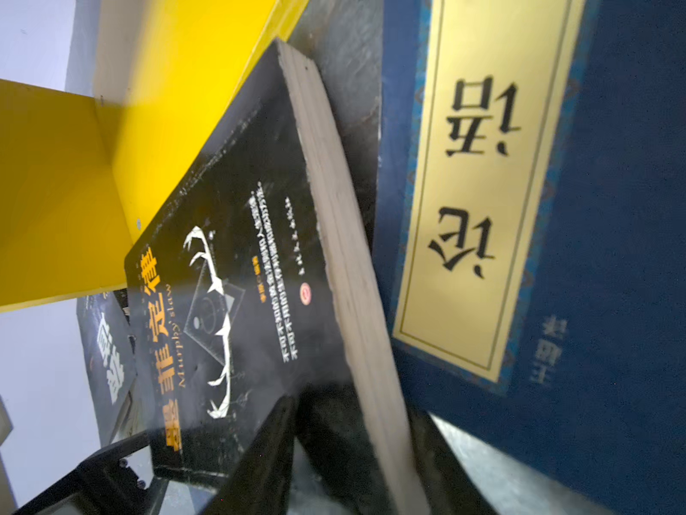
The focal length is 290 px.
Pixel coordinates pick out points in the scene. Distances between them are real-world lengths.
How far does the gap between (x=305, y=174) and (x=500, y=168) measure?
52mm

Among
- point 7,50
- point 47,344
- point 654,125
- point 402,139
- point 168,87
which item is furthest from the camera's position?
point 47,344

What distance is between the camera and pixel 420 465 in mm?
67

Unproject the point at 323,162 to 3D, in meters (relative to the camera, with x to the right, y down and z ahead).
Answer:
(-0.006, -0.029, 0.091)

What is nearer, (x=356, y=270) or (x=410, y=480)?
(x=410, y=480)

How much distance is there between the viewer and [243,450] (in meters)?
0.119

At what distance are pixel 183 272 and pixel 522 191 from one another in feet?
0.495

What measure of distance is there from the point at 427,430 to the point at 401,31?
3.91 inches

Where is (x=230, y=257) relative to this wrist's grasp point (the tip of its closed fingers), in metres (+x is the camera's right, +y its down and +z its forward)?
(-0.046, -0.048, 0.023)

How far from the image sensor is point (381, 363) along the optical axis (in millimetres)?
82

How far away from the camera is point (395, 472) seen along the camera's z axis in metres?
0.074

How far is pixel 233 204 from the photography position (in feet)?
0.382

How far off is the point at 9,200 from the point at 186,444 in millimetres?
230

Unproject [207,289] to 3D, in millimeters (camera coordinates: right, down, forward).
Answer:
(-62, 13, 133)

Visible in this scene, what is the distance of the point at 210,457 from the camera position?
0.141m

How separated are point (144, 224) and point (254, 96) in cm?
19.8

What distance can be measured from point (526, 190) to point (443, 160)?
0.066 ft

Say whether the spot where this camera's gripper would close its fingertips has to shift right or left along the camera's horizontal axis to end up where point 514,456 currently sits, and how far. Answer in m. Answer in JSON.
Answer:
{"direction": "right", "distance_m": 0.042}

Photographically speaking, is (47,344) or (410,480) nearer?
(410,480)

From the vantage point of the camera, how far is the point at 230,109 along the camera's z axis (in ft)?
0.368

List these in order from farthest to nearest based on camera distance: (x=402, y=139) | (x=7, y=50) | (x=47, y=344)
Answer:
(x=47, y=344) > (x=7, y=50) > (x=402, y=139)

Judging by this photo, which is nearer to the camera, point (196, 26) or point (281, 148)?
point (281, 148)

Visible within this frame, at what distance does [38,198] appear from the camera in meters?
0.238

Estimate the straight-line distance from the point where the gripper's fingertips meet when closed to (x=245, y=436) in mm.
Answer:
48

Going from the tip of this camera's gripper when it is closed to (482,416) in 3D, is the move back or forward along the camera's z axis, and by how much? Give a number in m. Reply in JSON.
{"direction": "back", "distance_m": 0.021}

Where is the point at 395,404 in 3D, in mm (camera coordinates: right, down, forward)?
(14, 38, 80)

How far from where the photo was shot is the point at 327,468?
8.6 centimetres
